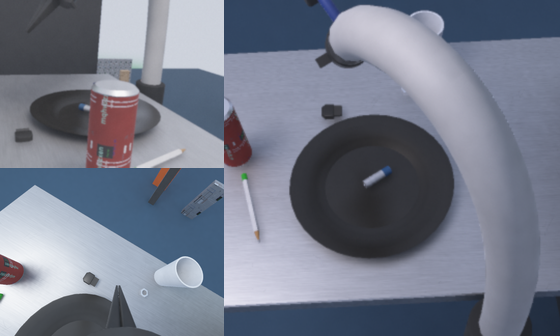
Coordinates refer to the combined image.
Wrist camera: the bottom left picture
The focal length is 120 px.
Where's the cup relative to the claw, left or right?

Right.

What is the nut's position relative to the fingertips, in the tool frame?

8.0 cm right, 11.2 cm down and 14.6 cm forward.

What distance along the pointing axis separates the jaws from the cup?

Approximately 14.6 cm.

The plug, relative to the gripper: left side or right side?

Left.

Give the along-axis distance from the fingertip plane to the plug.

Approximately 13.4 cm.

